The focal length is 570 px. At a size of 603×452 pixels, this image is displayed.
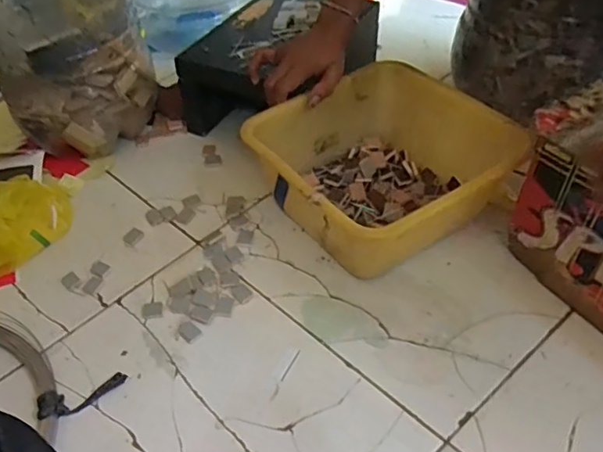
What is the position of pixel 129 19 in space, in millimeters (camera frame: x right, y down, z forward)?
(-252, -297, 837)

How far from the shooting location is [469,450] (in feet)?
1.868

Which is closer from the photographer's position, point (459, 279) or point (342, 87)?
point (459, 279)

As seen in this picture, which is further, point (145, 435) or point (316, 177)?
point (316, 177)

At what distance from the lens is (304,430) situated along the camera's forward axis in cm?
58.3

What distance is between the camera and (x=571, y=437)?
0.579 m

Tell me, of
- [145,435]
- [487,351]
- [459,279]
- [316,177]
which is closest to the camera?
[145,435]

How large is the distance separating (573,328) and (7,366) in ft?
2.113

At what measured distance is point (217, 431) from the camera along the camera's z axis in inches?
22.79

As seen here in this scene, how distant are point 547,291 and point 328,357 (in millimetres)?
271

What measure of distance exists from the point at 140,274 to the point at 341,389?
29.7cm

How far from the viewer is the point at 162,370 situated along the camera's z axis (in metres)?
0.628

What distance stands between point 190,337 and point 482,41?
1.894ft

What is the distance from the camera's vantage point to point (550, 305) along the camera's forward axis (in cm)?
69.6

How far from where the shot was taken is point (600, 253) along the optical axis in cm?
62.6

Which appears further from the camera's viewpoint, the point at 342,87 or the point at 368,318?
the point at 342,87

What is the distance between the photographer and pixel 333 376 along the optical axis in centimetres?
62.2

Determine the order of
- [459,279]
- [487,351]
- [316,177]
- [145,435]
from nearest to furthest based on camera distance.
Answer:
[145,435] → [487,351] → [459,279] → [316,177]

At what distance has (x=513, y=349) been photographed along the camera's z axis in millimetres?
650

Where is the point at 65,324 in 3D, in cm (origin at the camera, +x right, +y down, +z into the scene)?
(-29.4, 12.3, 67.1)

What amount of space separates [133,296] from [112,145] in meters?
0.287

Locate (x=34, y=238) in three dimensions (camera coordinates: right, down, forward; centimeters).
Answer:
(-36.4, 1.7, 73.9)

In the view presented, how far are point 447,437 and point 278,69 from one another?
1.624 ft
